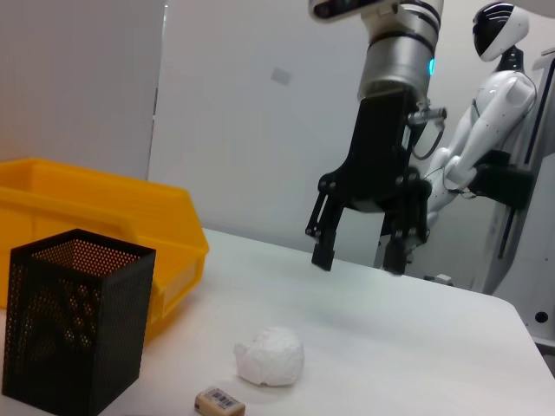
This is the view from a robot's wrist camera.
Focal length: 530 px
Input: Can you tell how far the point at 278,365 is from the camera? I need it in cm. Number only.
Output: 44.5
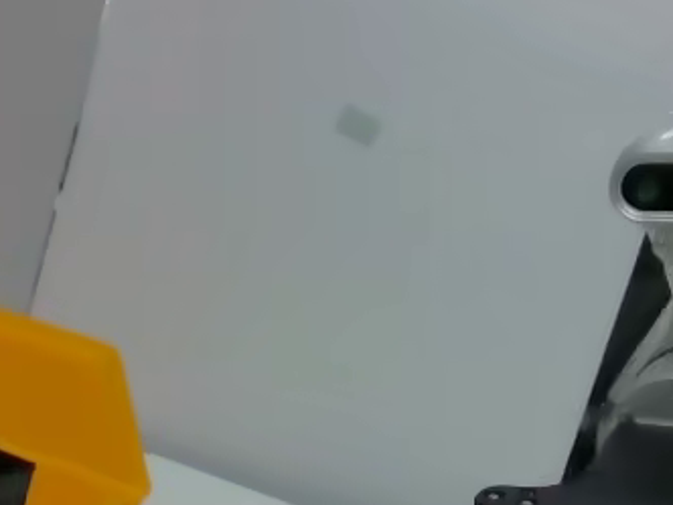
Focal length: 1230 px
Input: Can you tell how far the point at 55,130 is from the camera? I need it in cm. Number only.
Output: 86.1
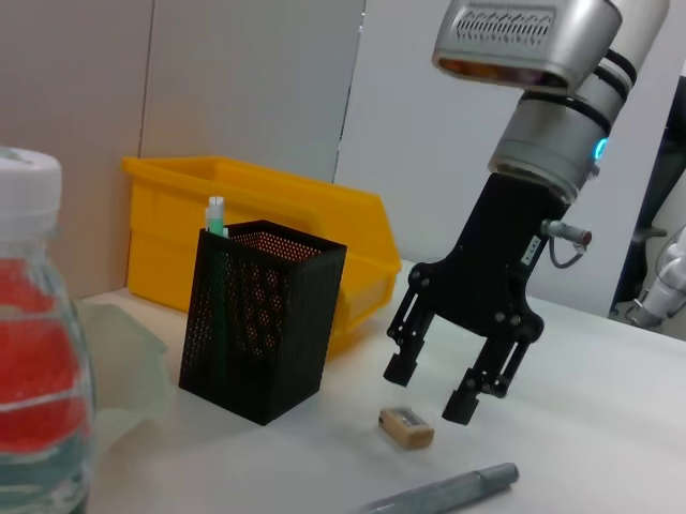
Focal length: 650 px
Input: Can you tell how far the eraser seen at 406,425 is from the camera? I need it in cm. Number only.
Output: 41.2
